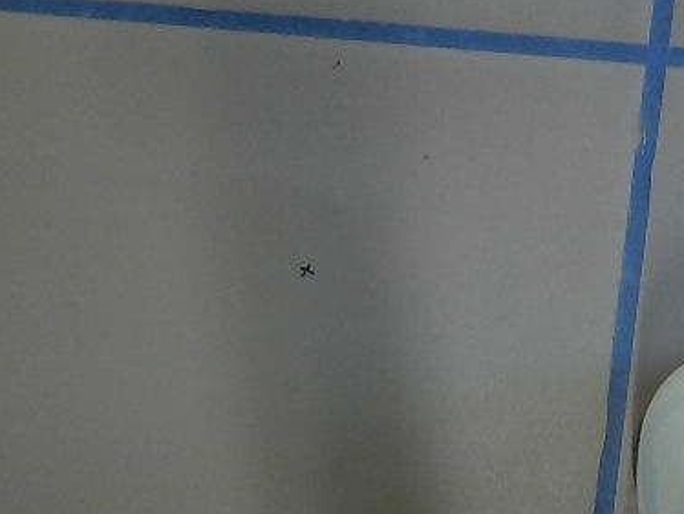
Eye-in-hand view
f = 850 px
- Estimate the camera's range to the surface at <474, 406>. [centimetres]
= 43.7
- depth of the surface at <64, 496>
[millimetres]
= 477
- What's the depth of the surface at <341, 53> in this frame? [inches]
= 16.9
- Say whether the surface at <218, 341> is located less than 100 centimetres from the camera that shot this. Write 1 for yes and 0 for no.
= 1
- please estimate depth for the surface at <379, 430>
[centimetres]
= 44.6
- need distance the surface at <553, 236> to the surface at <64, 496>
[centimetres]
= 29.6
